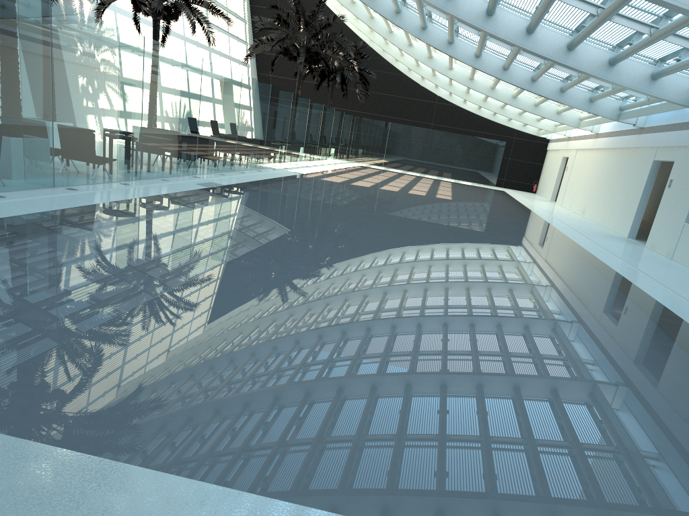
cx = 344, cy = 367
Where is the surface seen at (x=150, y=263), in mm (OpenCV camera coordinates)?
(-2062, -1106, 6231)

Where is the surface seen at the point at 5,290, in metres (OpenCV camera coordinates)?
(-2.72, -0.61, 4.71)

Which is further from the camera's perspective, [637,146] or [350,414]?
[637,146]

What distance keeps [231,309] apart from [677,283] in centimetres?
902

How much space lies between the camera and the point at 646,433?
4092 mm

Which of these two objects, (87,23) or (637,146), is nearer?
(87,23)

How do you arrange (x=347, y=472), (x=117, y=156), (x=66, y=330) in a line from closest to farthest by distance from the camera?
(x=347, y=472) → (x=66, y=330) → (x=117, y=156)

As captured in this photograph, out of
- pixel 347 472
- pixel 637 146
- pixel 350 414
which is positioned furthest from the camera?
pixel 637 146

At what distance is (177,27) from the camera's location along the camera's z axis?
2640 centimetres

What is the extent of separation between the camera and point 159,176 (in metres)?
12.9

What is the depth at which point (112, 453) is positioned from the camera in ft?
9.24

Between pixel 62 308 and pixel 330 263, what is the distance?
381 centimetres

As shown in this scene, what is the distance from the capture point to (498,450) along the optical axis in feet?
11.4

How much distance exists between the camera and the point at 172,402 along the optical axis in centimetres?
340

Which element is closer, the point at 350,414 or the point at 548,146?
the point at 350,414

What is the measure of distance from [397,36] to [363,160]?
12759 millimetres

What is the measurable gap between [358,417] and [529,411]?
132 centimetres

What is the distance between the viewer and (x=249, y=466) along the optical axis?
2.90 m

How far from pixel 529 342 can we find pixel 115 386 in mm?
3913

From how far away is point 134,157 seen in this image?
461 inches

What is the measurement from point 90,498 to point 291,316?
3.07 m

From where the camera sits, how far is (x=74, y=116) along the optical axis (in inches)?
378

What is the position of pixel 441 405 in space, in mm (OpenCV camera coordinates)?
(658, 261, 3968)
